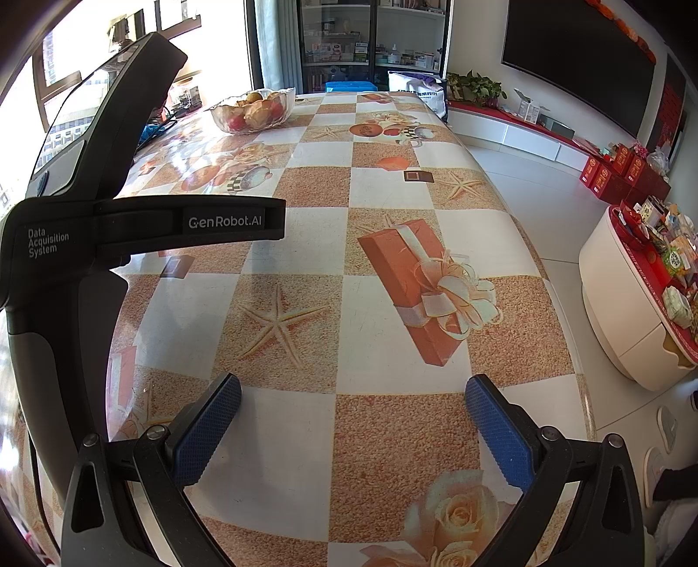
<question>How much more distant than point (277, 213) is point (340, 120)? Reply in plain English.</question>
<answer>By about 19.9 cm.</answer>
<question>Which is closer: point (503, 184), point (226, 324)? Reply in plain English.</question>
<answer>point (226, 324)</answer>
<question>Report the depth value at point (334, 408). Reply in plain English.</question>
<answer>10.6 cm or so.</answer>
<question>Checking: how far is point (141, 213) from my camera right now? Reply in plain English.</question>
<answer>About 6.3 cm from the camera.</answer>
